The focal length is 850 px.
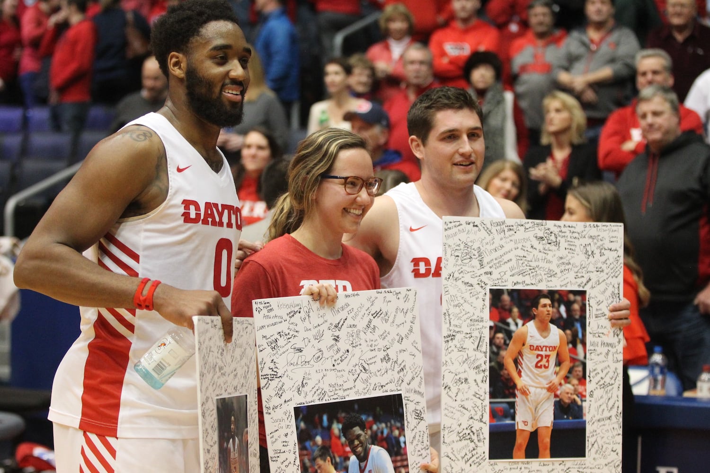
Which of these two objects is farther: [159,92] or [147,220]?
[159,92]

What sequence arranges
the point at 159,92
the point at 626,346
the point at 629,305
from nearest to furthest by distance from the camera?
the point at 629,305, the point at 626,346, the point at 159,92

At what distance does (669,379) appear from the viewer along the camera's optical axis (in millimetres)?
4906

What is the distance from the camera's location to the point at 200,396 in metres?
2.15

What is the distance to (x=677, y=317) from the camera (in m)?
5.46

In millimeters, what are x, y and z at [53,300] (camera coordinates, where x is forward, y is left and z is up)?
(6352, 2254, -476)

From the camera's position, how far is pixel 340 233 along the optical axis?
295 centimetres

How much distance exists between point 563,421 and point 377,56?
6532 millimetres

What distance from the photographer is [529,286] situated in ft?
9.17

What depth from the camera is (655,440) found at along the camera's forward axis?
3.98 m

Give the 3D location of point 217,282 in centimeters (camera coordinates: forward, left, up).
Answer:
(259, 42, -14)

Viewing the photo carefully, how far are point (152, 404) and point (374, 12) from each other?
8.72 m

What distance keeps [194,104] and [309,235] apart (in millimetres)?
641

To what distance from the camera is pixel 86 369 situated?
246 centimetres

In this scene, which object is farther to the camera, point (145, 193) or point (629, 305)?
point (629, 305)

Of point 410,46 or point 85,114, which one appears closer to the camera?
point 410,46

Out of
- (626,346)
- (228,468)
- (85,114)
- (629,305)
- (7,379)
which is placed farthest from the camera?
(85,114)

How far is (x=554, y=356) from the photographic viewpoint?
280cm

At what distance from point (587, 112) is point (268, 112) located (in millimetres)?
2874

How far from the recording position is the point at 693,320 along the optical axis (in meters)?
5.41

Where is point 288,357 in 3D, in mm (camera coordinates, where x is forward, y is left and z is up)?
(2535, 198, -361)

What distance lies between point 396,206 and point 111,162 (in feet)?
4.05

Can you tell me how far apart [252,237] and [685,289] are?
114 inches
